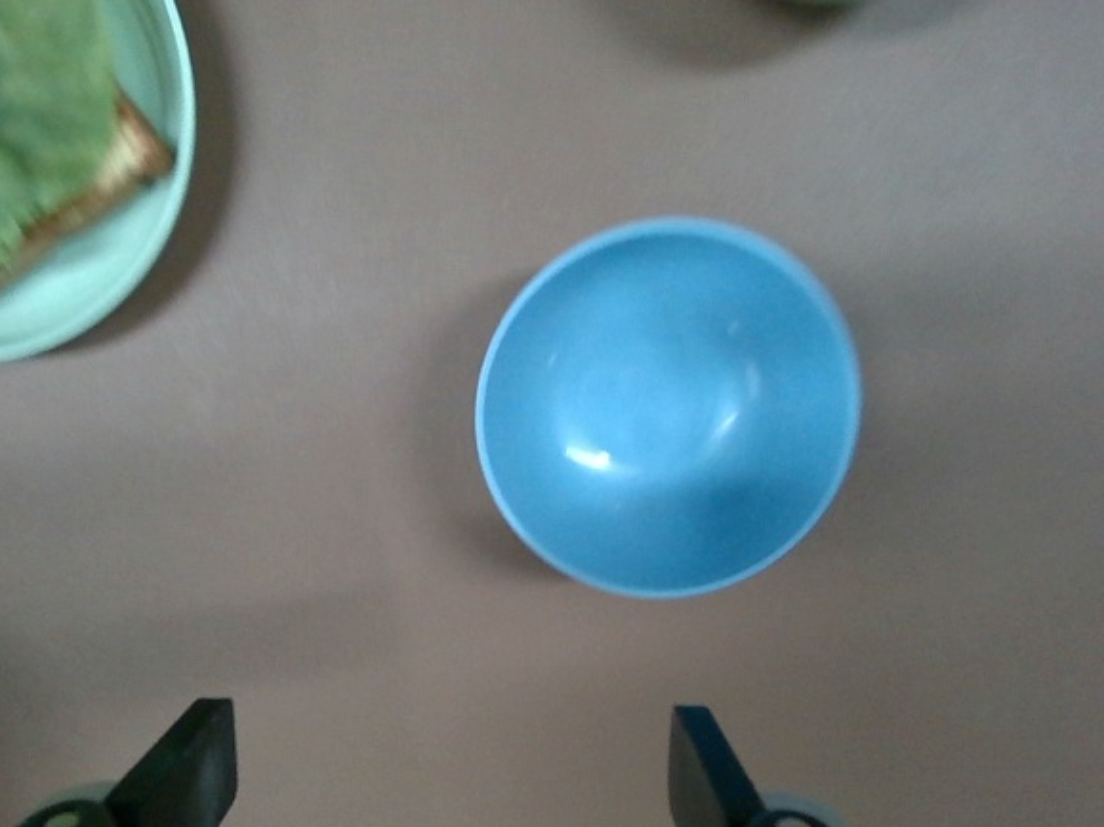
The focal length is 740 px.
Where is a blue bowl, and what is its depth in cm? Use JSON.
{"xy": [670, 395], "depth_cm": 31.2}
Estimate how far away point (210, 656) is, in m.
0.34
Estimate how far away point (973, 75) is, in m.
0.28
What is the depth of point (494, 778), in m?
0.36
